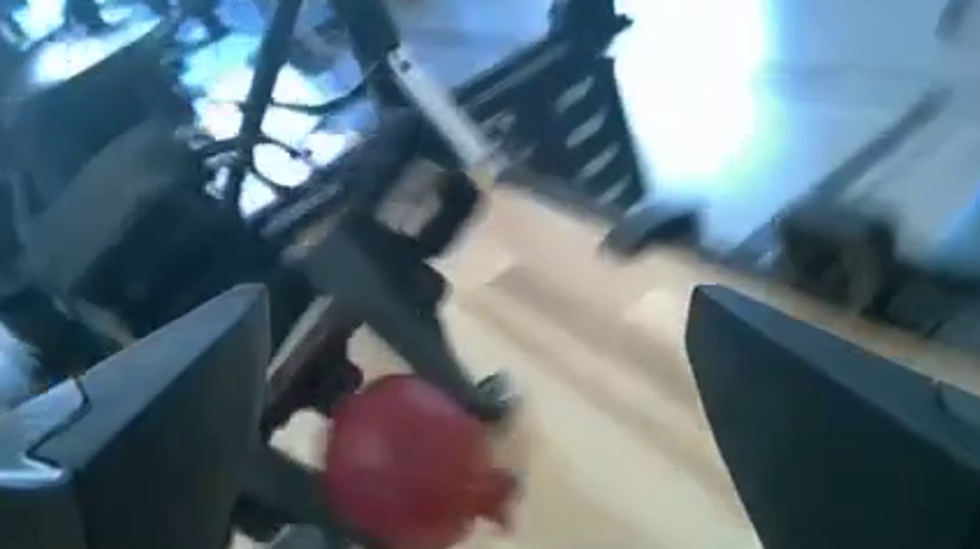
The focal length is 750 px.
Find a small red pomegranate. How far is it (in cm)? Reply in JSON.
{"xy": [415, 480], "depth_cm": 18.9}
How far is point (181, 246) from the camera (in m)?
0.251
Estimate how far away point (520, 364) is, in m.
0.414
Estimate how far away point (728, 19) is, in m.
3.022
